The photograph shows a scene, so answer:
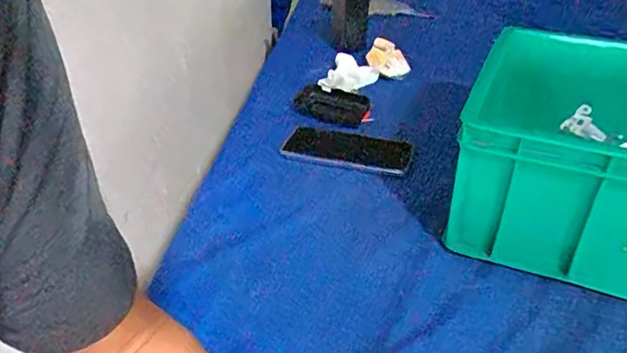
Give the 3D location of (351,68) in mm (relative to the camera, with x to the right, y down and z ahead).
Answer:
(66, -186, 903)

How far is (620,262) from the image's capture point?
468mm

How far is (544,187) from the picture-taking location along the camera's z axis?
0.455 m

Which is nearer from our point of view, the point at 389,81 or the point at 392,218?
the point at 392,218

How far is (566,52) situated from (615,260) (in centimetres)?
30.0

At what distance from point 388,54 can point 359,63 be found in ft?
0.179

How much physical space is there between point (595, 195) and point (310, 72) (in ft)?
1.767

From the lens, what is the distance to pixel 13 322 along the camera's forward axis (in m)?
0.257

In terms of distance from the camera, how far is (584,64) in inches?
26.74

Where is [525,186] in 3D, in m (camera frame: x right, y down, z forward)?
(0.188, 0.009, 0.465)

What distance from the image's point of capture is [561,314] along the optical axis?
0.461 metres

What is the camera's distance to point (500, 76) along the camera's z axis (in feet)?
2.660

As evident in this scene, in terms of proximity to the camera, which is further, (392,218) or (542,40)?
(542,40)

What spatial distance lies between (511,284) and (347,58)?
0.528 metres

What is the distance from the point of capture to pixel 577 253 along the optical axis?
48.3cm

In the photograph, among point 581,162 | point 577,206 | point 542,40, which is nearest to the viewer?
point 581,162

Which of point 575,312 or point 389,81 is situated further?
point 389,81

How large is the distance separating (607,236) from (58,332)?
0.433 metres

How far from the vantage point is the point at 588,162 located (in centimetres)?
40.3

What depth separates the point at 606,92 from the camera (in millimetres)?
729

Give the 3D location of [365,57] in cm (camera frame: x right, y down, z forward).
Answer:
(9.4, -21.4, 93.8)

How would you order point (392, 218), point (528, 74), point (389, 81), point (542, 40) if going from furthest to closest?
point (389, 81), point (528, 74), point (542, 40), point (392, 218)

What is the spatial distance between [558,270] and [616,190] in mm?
122
